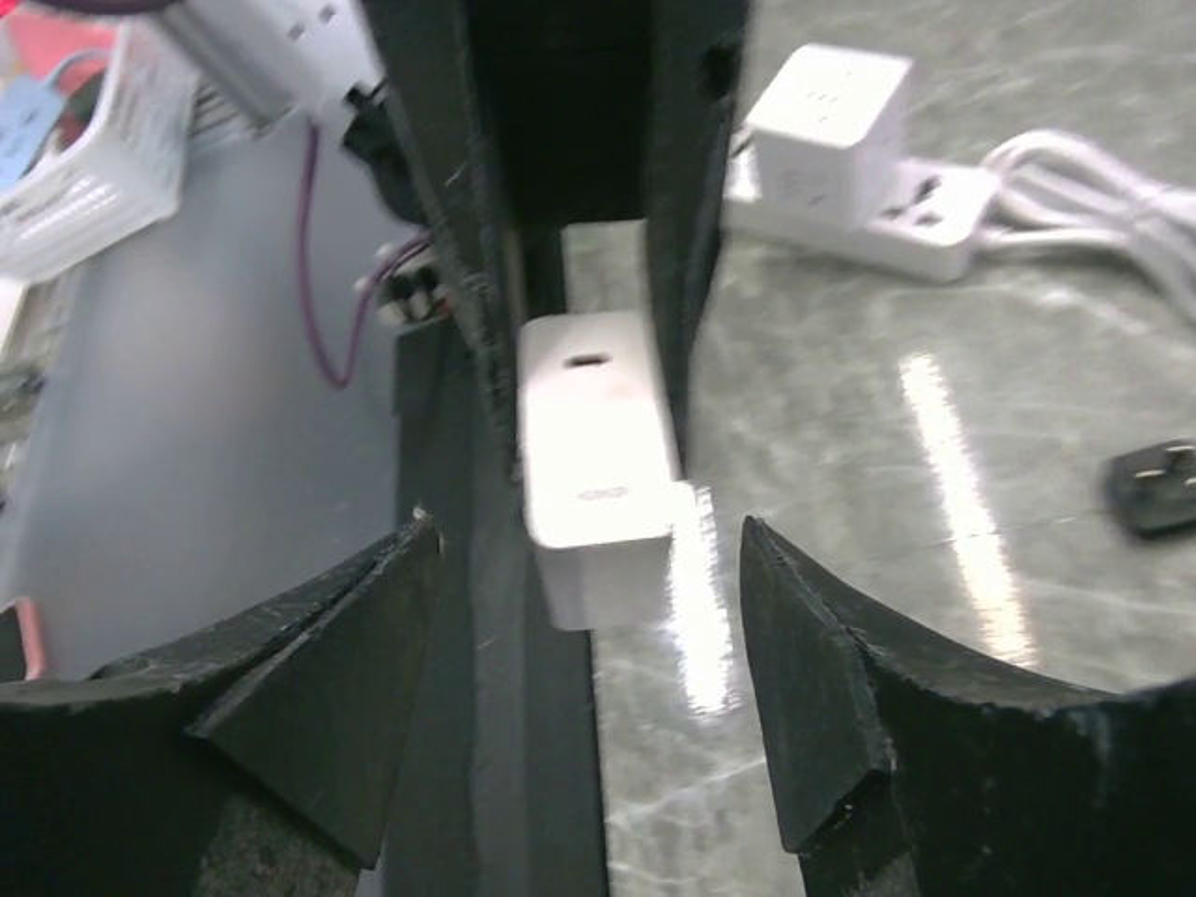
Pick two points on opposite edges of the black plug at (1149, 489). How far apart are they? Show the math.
Real size ≈ 3.8 cm
Opposite edges: (1149, 447), (1149, 539)
Size in the image = 539 - 447 = 92 px
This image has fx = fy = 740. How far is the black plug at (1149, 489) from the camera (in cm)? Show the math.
Distance from the camera = focal length × real size / size in the image = 740 × 3.8 / 92 = 30.6 cm
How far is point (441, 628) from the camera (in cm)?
40.5
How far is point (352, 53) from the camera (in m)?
0.366
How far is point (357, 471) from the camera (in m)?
0.479
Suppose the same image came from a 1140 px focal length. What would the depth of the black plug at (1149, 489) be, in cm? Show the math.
Distance from the camera = focal length × real size / size in the image = 1140 × 3.8 / 92 = 47.1 cm
